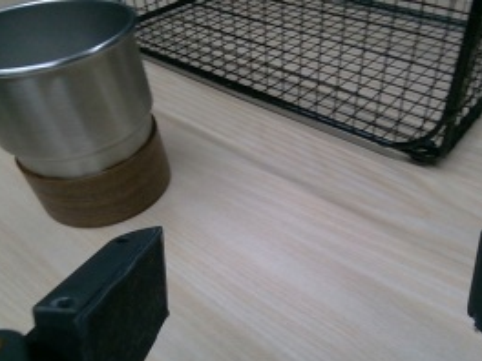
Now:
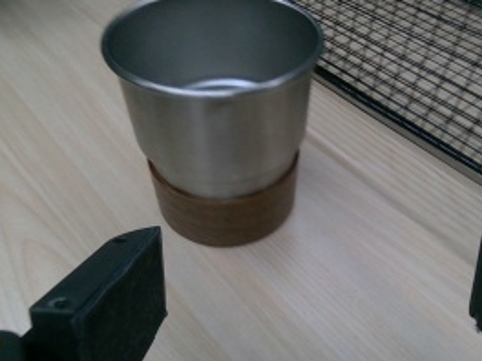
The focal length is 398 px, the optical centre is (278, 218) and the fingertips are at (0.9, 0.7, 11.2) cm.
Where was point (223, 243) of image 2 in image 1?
[101, 222]
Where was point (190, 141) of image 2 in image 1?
[37, 119]
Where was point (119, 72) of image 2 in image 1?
out of view
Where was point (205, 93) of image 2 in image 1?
[32, 67]
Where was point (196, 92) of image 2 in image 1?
[24, 68]
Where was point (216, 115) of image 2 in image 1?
[51, 87]
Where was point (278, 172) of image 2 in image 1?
[134, 142]
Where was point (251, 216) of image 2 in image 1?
[119, 188]
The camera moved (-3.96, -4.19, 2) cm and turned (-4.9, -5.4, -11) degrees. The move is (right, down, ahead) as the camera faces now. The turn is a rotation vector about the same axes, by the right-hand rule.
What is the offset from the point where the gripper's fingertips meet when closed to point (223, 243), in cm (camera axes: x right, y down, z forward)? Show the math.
Match in image 1: (101, 222)
Lens distortion: small
Without the rotation = (101, 222) rotated by (4.9, 5.4, 11) degrees = (149, 159)
Disparity in y = 159 - 243 = -84 px
Pixels from centre = 159 - 218 = -59 px
Depth = (focal length · move down - pixels from centre · move ahead) / disparity = (398 · (-4.19) - (-59) · 2) / (-84) = (-1667.62 - (-118)) / (-84) = -1549.62 / (-84) = 18.4 cm
Right of the camera = (x - centre x) · depth / focal length = (223 - 278) · 18.4 / 398 = -2.5 cm
Down from the camera = (y - centre y) · depth / focal length = (243 - 218) · 18.4 / 398 = 1.2 cm
From the fingertips = (right, down, depth) - fingertips = (-2.5, 1.2, 18.4) - (0.9, 0.7, 11.2) = (-3.4, 0.5, 7.2) cm
Between the fingers? no
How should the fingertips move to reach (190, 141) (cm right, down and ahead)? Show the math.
Match in image 1: (37, 119)
Lens distortion: small
Without the rotation = (37, 119) rotated by (4.9, 5.4, 11) degrees = (105, 48)
Disparity in y = 48 - 141 = -93 px
Pixels from centre = 48 - 218 = -170 px
Depth = (focal length · move down - pixels from centre · move ahead) / disparity = (398 · (-4.19) - (-170) · 2) / (-93) = (-1667.62 - (-340)) / (-93) = -1327.62 / (-93) = 14.3 cm
Right of the camera = (x - centre x) · depth / focal length = (190 - 278) · 14.3 / 398 = -3.2 cm
Down from the camera = (y - centre y) · depth / focal length = (141 - 218) · 14.3 / 398 = -2.8 cm
From the fingertips = (right, down, depth) - fingertips = (-3.2, -2.8, 14.3) - (0.9, 0.7, 11.2) = (-4.1, -3.5, 3.1) cm
Between the fingers? no
